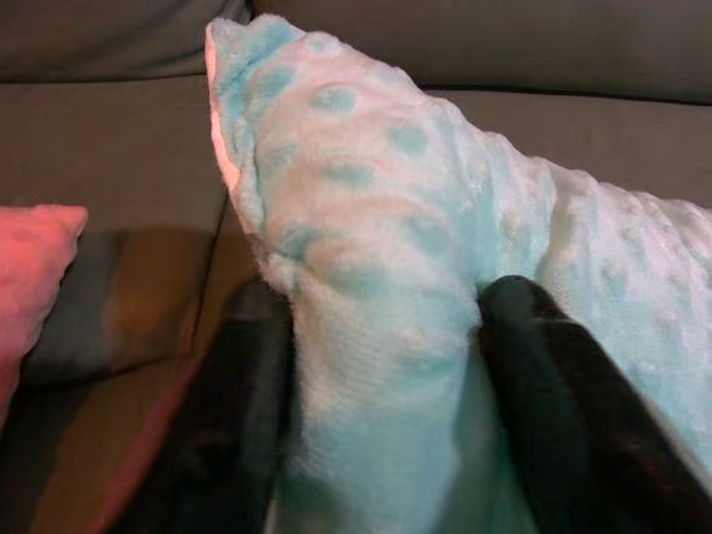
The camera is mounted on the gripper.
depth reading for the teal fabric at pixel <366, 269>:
0.072 m.
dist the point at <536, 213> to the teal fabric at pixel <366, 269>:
0.070 m.
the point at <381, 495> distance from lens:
0.064 m.
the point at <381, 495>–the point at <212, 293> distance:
0.285 m.
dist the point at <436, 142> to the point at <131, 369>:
0.280 m.
